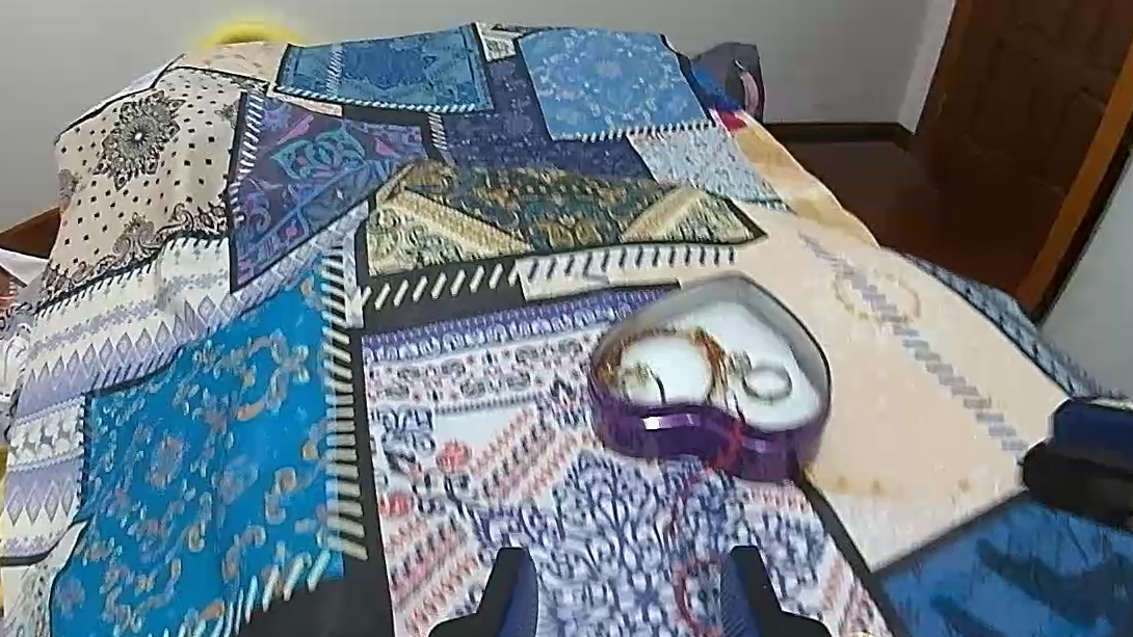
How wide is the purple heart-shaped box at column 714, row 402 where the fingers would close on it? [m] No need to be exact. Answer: 0.10 m
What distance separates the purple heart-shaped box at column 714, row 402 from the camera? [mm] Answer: 244 mm
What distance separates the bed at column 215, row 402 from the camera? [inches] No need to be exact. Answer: 11 in
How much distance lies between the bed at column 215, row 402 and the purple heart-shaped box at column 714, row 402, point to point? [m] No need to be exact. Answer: 0.24 m
